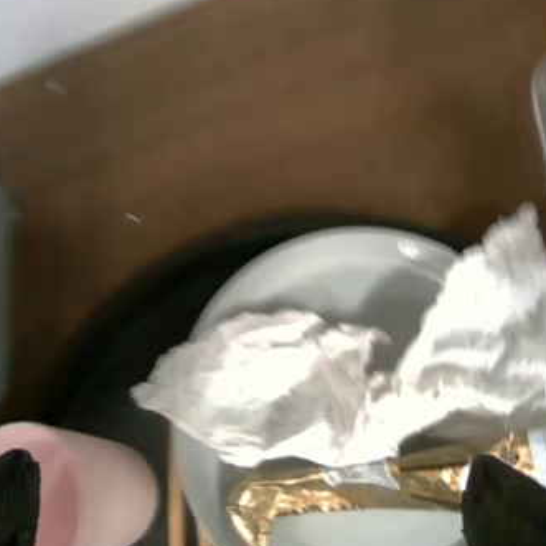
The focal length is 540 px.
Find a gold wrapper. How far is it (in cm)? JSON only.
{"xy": [414, 482], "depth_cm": 22.3}
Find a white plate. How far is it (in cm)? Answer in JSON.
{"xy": [353, 274], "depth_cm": 29.3}
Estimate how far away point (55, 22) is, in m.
0.402
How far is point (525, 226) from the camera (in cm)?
25.1
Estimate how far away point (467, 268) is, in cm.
24.4
